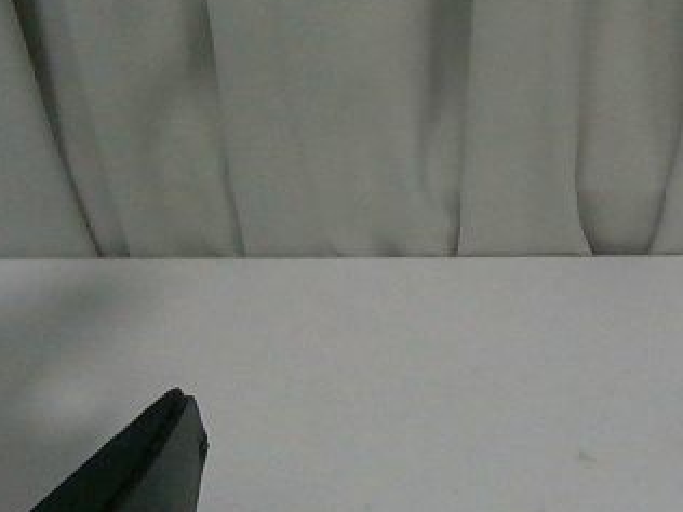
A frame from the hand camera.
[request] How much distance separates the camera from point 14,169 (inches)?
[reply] approximately 21.9 inches
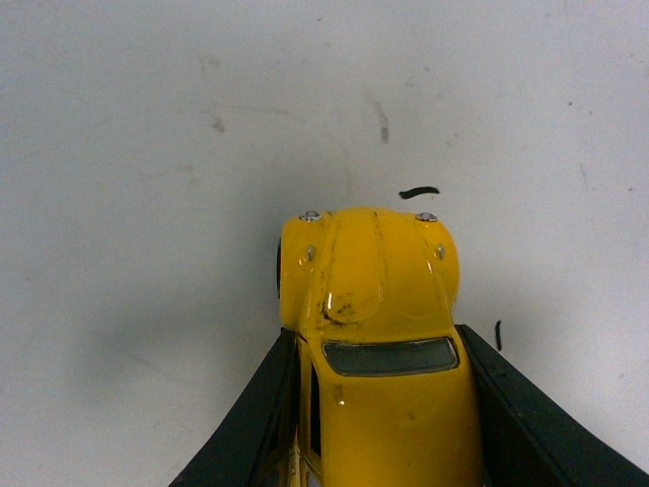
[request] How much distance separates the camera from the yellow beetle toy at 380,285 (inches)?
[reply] approximately 3.5 inches
